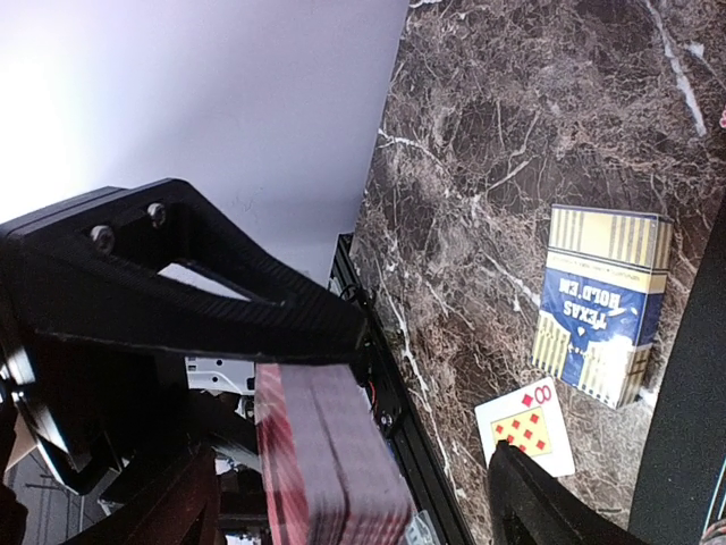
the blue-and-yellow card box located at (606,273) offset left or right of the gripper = Right by 11.7 cm
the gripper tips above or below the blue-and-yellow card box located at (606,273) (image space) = Below
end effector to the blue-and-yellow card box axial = 7.8 cm
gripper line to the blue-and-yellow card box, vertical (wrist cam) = Up by 2.1 cm
